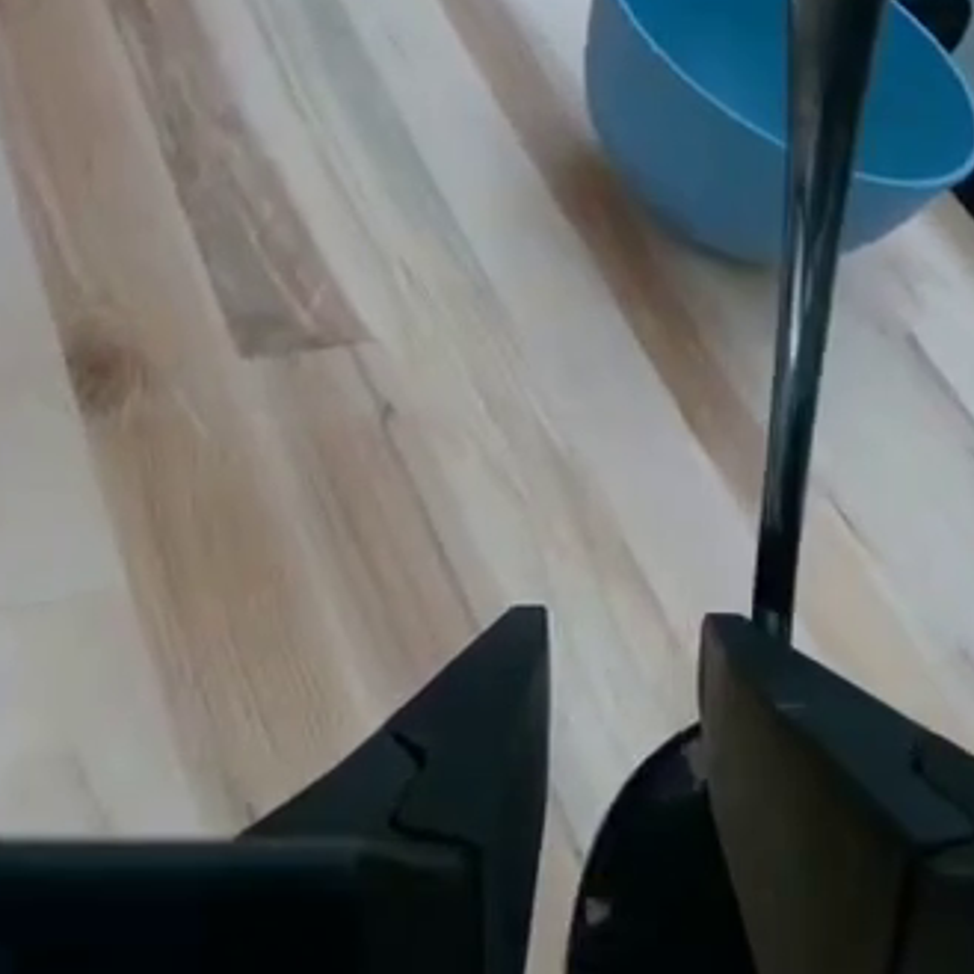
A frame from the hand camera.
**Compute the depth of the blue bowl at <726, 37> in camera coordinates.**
around 39.9 cm

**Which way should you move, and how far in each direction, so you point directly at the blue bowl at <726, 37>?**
right: 6.6 cm; up: 9.2 cm

